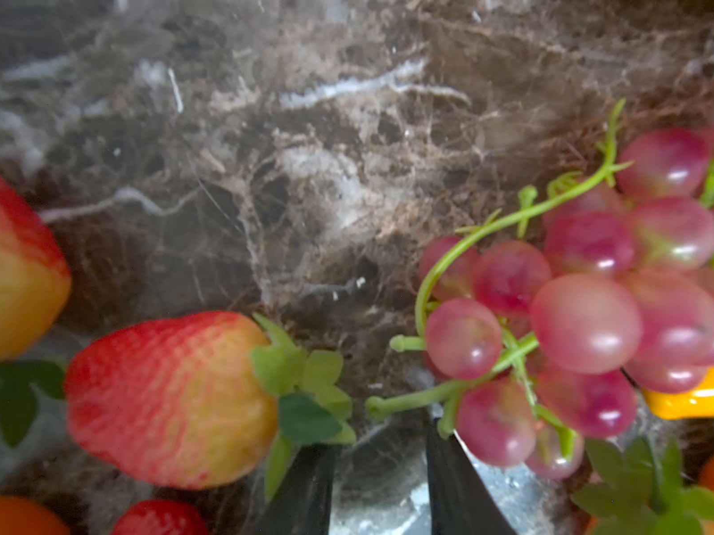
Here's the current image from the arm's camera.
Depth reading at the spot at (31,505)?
94 mm

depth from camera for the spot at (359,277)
98 mm

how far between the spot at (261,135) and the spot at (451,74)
65 mm

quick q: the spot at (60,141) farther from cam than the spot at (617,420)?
Yep

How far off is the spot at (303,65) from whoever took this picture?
97 mm

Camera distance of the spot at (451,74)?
96 mm

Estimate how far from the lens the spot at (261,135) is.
98 mm

